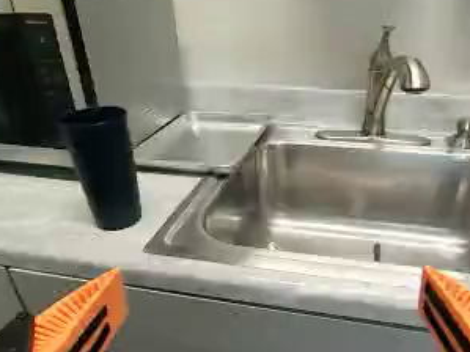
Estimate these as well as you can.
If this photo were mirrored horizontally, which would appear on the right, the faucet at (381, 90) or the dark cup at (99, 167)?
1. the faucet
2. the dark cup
2
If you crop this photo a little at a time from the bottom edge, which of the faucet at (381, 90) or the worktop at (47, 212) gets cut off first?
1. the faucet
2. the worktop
2
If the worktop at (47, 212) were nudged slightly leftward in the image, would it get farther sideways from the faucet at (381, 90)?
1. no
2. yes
2
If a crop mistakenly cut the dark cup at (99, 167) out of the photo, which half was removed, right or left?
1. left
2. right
1
